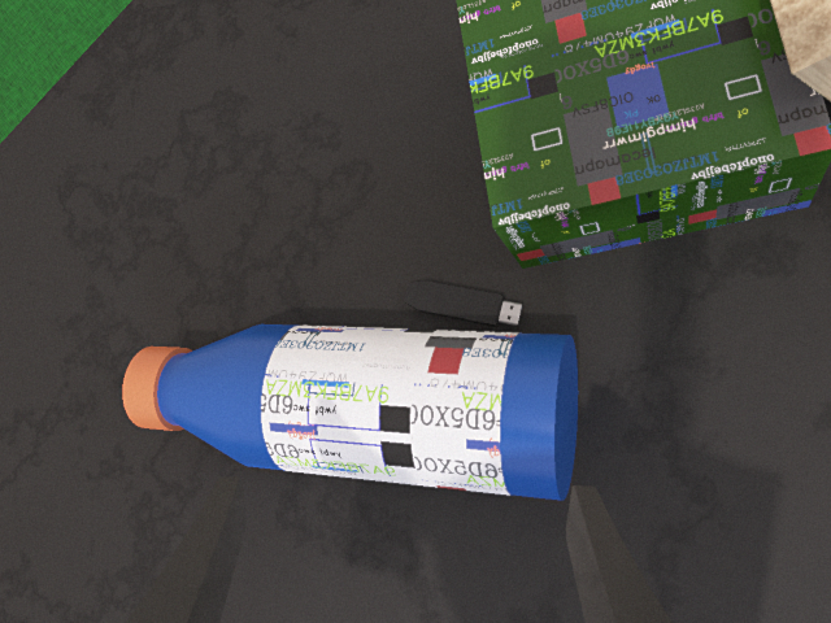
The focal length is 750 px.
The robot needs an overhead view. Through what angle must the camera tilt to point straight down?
22°.
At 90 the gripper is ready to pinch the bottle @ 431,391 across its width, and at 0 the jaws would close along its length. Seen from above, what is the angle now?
4°.
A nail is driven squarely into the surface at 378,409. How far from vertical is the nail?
8°.
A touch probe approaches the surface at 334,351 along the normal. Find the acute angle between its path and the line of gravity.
34°.
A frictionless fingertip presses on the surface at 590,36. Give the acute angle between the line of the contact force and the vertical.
0°.
